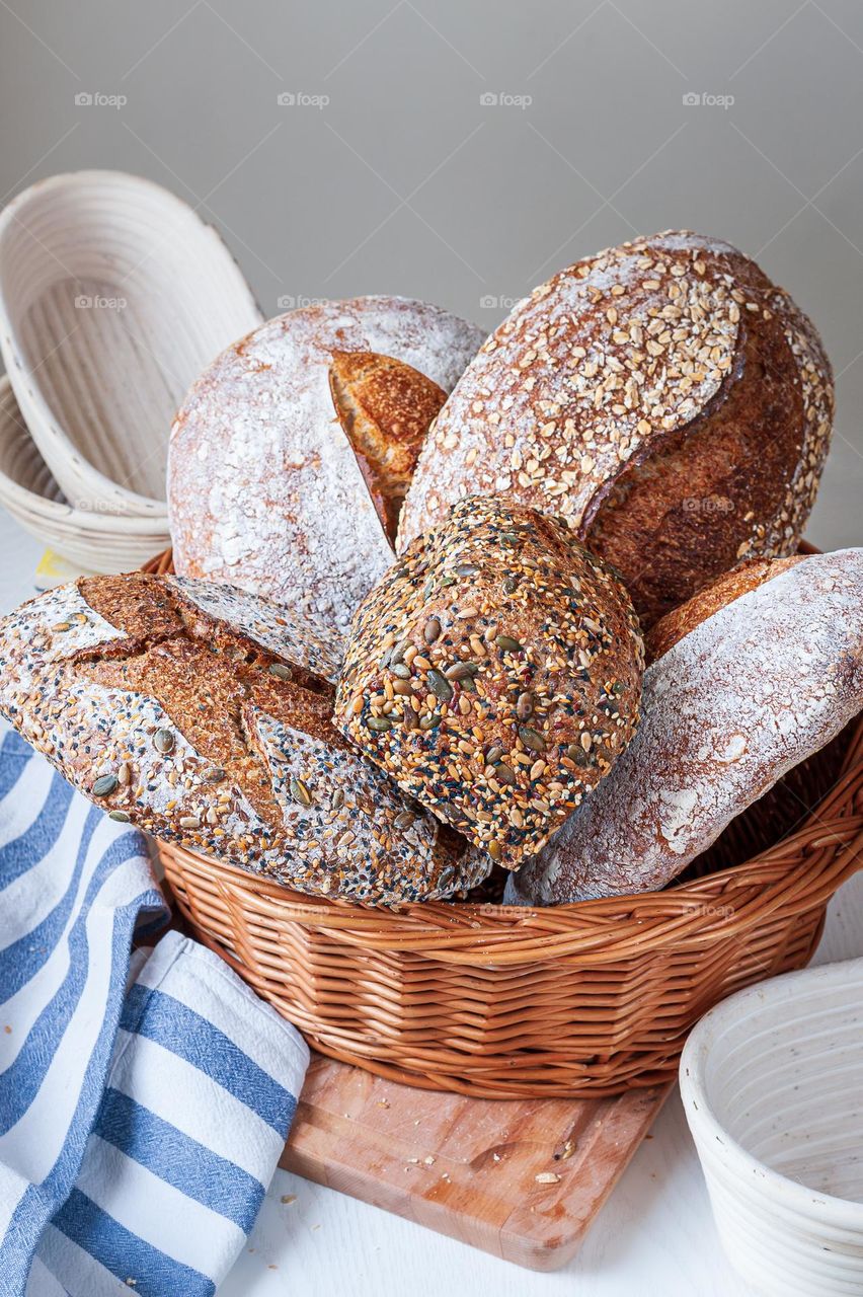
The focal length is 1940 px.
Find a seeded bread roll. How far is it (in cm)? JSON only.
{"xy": [644, 415], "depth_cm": 91.3}
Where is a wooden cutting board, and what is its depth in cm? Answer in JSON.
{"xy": [471, 1159], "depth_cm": 84.0}
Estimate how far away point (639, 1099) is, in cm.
87.3
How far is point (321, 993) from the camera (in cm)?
86.6
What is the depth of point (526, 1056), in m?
0.859
